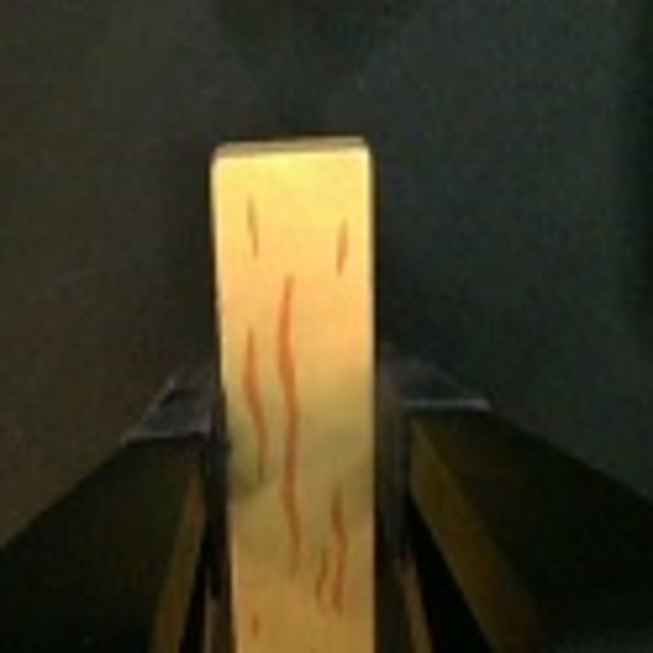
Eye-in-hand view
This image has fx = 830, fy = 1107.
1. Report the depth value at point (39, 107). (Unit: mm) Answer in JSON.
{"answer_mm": 143}
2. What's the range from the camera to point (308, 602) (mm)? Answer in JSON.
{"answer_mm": 133}
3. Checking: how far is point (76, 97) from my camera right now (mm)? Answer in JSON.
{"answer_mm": 142}
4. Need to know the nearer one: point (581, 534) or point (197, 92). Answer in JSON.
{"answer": "point (581, 534)"}
